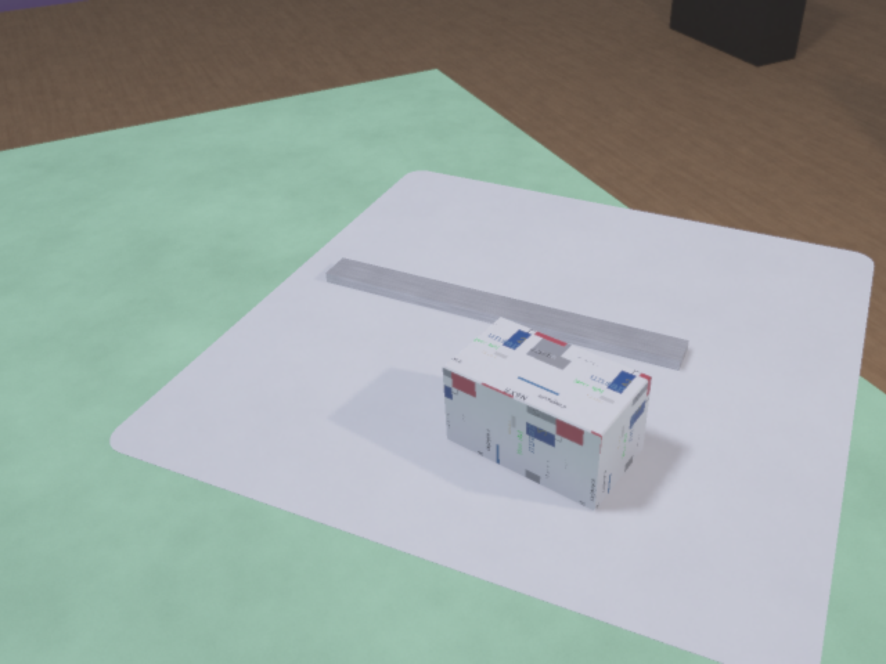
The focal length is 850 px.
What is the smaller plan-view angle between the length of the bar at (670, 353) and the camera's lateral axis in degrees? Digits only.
27
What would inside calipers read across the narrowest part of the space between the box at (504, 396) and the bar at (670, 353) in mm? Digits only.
56
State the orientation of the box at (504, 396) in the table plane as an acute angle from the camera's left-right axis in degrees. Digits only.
38
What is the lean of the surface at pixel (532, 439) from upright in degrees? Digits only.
0
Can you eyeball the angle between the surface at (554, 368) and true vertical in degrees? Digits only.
90
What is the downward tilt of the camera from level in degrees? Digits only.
37
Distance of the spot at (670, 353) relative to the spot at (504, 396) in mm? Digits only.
141
